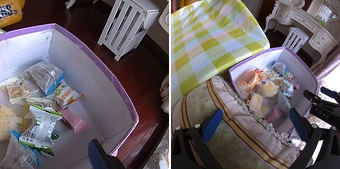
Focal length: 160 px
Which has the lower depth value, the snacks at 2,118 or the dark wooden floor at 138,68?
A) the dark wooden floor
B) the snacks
B
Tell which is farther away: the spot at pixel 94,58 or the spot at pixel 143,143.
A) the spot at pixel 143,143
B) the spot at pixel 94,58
A
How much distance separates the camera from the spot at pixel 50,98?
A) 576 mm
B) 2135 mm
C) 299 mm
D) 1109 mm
C
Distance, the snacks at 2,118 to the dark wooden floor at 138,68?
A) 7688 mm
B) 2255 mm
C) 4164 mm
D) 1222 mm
D
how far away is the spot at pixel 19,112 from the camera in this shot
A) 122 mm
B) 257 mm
B
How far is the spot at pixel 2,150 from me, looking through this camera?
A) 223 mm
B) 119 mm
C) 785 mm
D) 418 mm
A
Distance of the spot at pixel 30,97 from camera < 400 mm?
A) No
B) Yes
B
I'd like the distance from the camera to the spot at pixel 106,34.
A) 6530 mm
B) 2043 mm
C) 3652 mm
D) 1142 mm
D
